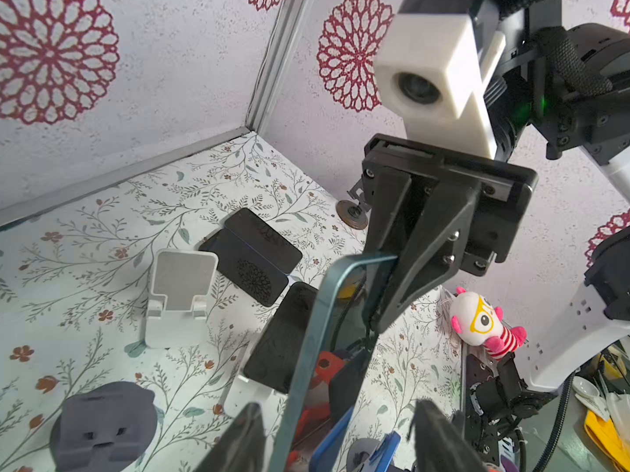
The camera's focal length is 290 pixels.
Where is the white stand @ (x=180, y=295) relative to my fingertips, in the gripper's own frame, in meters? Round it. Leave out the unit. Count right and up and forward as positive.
-0.20, -0.12, 0.25

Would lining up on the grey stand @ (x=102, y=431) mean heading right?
no

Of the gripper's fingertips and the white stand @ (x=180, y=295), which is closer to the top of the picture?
the white stand @ (x=180, y=295)

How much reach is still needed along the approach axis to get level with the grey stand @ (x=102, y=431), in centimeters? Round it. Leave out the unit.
10

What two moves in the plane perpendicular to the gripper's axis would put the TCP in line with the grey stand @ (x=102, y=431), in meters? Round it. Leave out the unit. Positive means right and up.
-0.21, -0.16

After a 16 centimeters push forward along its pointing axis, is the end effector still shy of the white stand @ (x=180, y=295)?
yes

